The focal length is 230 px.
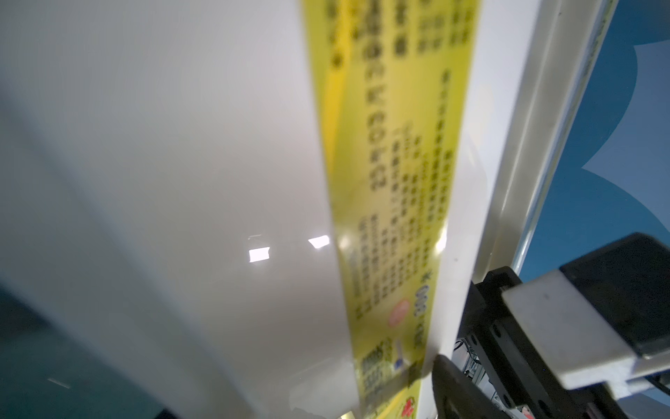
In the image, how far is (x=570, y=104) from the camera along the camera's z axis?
0.431ft

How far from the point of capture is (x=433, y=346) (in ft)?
0.278

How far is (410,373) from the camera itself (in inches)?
3.27
